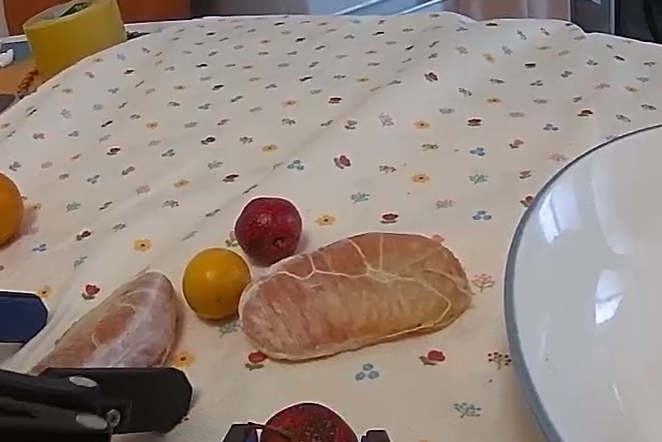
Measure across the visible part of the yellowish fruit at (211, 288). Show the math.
True size ≈ 2.5 cm
Opposite edges: (199, 316), (229, 250)
Size in pixels = √((229 - 199)² + (316 - 250)²) = 72 px
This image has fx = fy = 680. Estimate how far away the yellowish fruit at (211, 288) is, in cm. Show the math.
Depth = focal length · true size / size in pixels = 680 · 2.5 / 72 = 23.6 cm
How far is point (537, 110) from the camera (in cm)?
32.8
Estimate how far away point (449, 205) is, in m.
0.27
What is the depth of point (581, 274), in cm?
19.1
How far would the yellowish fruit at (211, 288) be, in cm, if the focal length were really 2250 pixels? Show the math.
Depth = focal length · true size / size in pixels = 2250 · 2.5 / 72 = 78.1 cm
